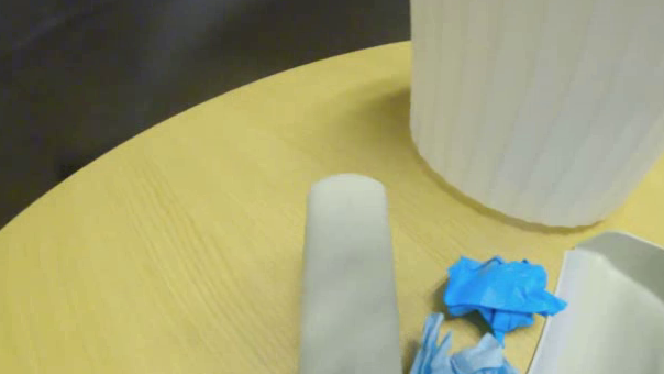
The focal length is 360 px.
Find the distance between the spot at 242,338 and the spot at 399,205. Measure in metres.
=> 0.14 metres
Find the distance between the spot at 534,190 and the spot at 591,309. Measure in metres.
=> 0.10 metres
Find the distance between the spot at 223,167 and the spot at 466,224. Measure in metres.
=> 0.20 metres
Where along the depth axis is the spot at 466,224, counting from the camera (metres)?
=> 0.22 metres
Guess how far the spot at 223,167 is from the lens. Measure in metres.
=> 0.28 metres
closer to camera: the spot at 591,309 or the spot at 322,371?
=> The spot at 322,371
